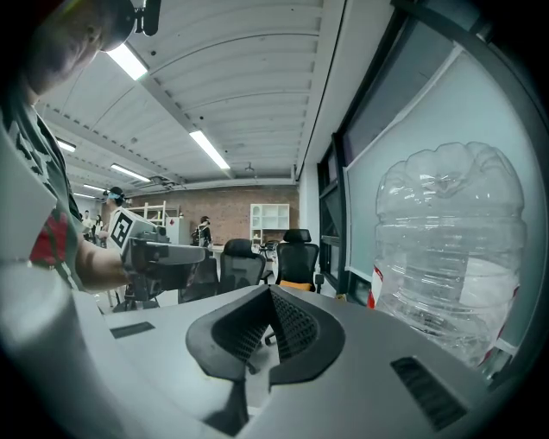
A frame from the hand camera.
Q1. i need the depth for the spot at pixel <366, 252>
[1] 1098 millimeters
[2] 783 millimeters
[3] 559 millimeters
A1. [1]

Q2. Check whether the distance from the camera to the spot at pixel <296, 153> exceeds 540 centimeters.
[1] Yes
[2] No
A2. [2]

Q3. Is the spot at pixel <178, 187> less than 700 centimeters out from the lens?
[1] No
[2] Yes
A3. [2]

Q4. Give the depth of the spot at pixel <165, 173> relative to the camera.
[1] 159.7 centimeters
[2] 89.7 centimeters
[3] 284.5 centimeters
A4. [3]

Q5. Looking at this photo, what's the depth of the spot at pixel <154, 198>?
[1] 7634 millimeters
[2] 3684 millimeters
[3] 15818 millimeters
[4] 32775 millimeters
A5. [2]

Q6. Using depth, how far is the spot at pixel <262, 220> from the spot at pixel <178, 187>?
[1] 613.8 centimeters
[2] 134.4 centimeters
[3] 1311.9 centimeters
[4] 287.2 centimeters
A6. [4]

